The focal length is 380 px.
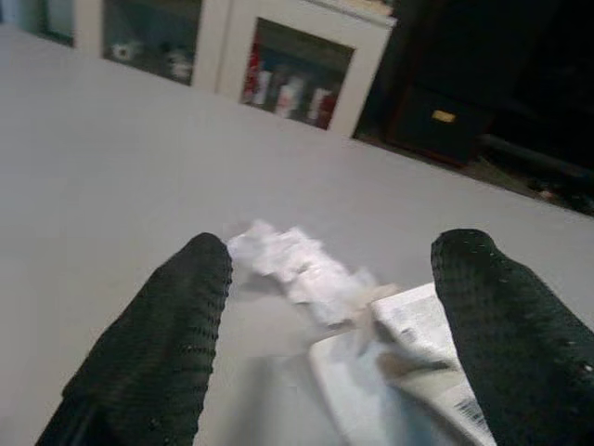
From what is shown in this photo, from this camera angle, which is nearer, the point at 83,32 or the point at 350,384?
the point at 350,384

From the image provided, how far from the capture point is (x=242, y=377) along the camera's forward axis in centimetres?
16.8

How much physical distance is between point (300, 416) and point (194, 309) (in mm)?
114

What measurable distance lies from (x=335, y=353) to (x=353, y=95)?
2.810 feet

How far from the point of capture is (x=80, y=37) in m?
0.929

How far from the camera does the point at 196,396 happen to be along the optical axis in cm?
6.9

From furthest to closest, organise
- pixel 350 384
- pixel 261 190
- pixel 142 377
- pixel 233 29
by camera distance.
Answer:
pixel 233 29
pixel 261 190
pixel 350 384
pixel 142 377

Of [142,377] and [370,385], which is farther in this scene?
[370,385]

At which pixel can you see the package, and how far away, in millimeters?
(417, 373), 193 millimeters

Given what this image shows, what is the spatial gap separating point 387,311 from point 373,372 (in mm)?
31

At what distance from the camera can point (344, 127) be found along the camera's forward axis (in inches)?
39.00

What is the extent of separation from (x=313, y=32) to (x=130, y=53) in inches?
19.97

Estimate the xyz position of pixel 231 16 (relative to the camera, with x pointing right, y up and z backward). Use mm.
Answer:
(-163, 490, -884)

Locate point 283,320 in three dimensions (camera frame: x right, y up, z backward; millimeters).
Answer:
(-9, -52, -206)

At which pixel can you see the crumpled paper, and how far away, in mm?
(291, 264), 235 mm

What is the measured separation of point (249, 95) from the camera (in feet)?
3.314

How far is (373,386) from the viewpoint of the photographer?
183 mm

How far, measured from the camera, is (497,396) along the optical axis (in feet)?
0.228

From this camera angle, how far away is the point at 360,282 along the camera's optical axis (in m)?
0.252
